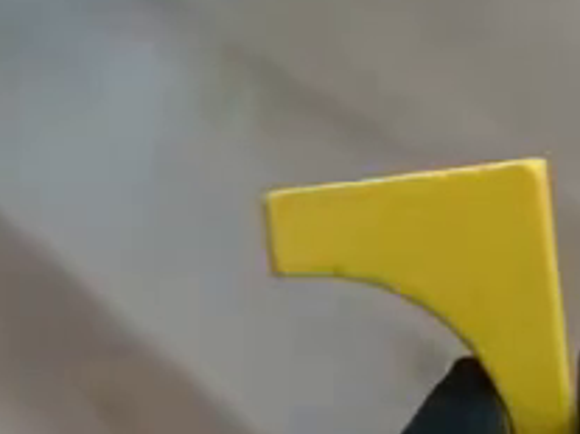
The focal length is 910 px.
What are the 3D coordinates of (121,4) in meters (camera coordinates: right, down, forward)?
(-0.041, -0.053, 0.240)

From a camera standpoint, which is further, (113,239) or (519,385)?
(113,239)

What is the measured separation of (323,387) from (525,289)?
0.439 ft

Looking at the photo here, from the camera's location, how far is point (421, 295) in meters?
0.091

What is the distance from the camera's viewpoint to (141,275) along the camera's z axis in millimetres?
233

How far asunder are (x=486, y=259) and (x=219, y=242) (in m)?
0.143

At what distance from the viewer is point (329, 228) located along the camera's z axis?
0.305 feet

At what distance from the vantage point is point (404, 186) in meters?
0.091

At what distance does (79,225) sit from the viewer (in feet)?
0.784

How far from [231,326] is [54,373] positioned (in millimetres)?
47

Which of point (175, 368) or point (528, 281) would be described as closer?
point (528, 281)

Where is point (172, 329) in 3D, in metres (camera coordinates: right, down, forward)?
(-0.028, 0.027, 0.229)

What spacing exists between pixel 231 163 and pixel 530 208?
146 millimetres

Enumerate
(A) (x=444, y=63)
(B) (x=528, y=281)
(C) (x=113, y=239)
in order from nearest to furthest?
(B) (x=528, y=281) → (A) (x=444, y=63) → (C) (x=113, y=239)

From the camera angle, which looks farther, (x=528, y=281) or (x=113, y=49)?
(x=113, y=49)

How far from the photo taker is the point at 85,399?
0.234m

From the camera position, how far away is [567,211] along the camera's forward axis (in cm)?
20.3

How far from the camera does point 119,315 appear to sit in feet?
0.767

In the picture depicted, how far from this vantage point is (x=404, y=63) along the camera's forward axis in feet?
0.712

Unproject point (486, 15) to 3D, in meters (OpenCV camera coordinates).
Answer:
(0.047, -0.048, 0.212)

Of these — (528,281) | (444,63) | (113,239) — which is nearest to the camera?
(528,281)

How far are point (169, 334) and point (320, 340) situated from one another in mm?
38
